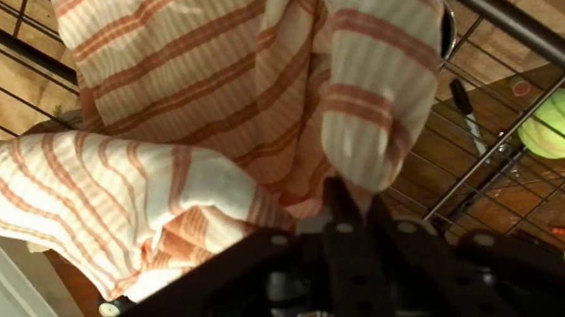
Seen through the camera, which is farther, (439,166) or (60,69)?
(439,166)

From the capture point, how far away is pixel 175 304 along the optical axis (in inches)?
3.72

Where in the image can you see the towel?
[169, 44]

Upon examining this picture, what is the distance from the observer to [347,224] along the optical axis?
0.130 m

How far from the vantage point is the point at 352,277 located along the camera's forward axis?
99 millimetres

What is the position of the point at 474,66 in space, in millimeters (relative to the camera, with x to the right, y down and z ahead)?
(249, -121, 621)

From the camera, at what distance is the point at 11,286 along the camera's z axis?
1861 millimetres

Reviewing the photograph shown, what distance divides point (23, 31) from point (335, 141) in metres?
0.507

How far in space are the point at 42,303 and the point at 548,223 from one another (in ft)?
6.560

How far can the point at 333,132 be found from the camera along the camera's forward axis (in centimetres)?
16.2

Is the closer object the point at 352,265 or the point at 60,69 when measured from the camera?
the point at 352,265

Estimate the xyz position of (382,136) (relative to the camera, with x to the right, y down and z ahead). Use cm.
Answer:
(3.4, -0.8, 15.9)

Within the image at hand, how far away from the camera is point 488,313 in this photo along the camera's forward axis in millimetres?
89

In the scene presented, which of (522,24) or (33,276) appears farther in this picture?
(33,276)

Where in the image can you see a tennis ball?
(559,123)

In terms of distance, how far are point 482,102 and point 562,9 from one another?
0.142 meters

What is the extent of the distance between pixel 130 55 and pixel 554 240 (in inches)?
28.00

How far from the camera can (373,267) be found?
0.102 metres

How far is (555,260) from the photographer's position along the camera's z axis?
0.115 metres
